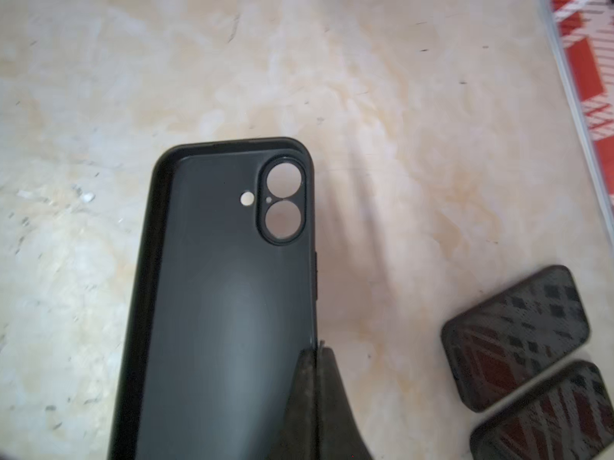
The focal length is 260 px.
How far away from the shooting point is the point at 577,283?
0.842 ft

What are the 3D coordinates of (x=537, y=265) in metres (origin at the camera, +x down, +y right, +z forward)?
(0.033, 0.228, 0.248)

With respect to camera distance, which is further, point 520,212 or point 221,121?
point 520,212

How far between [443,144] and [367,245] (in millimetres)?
118

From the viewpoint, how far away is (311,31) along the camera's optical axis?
21.6 cm

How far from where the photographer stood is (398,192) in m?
0.22

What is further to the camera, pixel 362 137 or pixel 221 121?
pixel 362 137

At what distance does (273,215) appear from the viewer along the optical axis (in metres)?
0.12

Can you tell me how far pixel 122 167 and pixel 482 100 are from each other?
31.9 cm

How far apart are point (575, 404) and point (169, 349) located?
1.126 ft

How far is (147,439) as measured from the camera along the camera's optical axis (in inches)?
4.13

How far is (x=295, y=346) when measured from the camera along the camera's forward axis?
0.346 ft

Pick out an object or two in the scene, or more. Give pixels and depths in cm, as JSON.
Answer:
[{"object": "phone case", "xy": [221, 298], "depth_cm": 10.9}]

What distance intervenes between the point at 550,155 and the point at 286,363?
13.07 inches

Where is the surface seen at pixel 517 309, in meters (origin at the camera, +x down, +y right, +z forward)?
(0.068, 0.191, 0.228)

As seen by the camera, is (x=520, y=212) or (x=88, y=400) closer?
(x=88, y=400)

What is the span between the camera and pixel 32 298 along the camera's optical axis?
0.543 ft

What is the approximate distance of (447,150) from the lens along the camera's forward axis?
23.5cm
